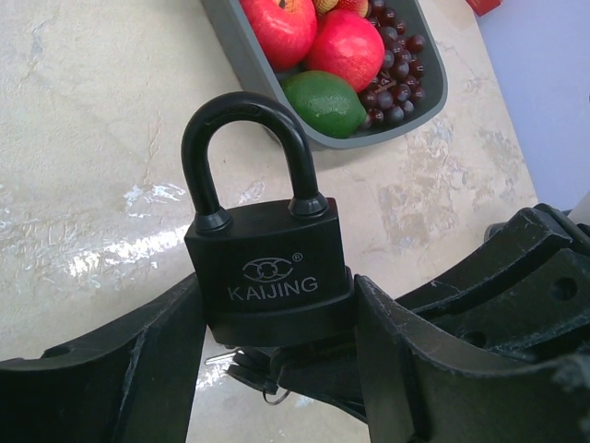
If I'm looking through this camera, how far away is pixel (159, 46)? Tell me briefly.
It's 30.2 cm away.
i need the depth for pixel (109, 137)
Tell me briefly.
That's 26.7 cm.
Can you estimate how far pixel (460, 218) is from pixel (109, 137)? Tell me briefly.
About 43.0 cm apart.
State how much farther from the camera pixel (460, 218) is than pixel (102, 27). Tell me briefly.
Pixel (460, 218) is 21.3 cm farther back.
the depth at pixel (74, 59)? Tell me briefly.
Roughly 26.3 cm.
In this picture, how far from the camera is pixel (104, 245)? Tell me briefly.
Maybe 25.2 cm.
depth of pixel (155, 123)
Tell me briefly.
About 28.8 cm.
